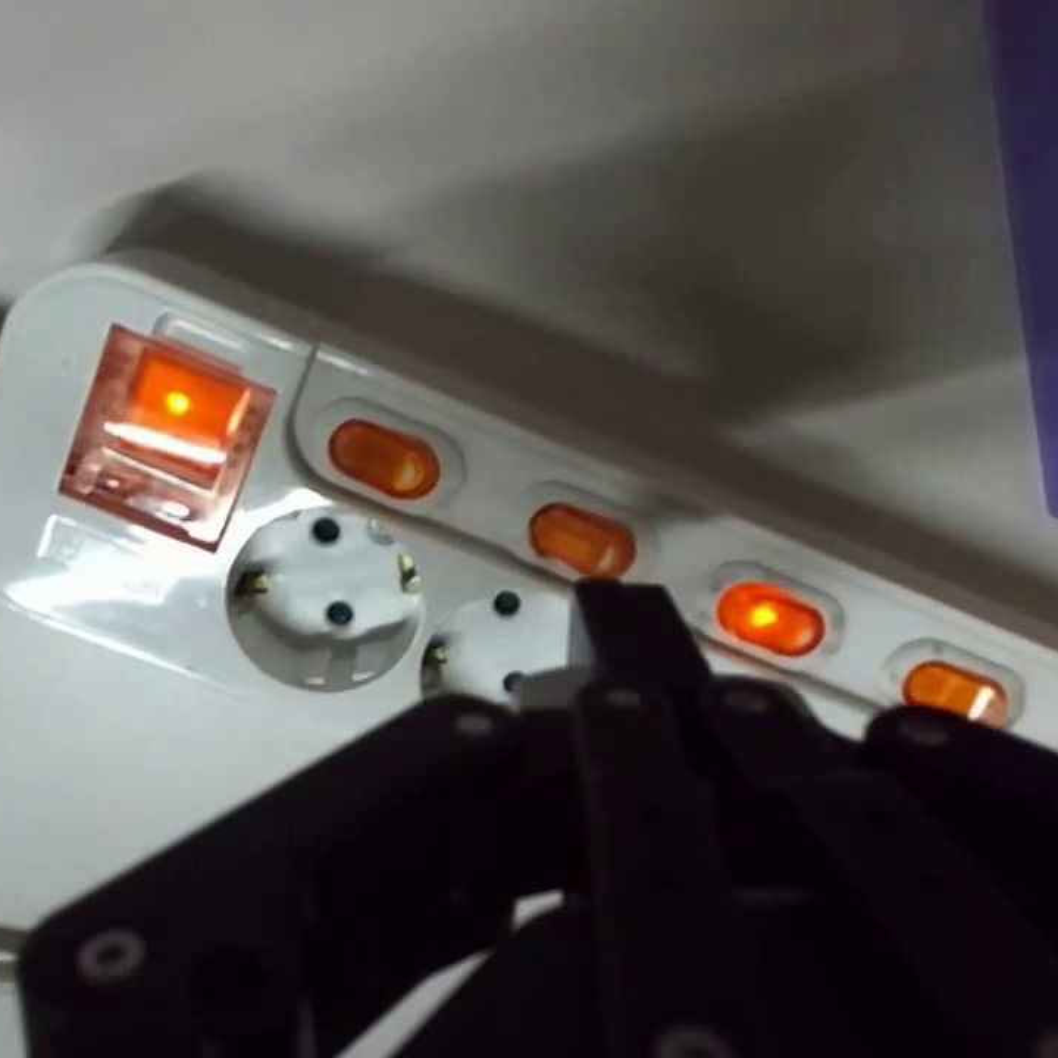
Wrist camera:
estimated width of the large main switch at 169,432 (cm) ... 3.2
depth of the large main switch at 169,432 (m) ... 0.204
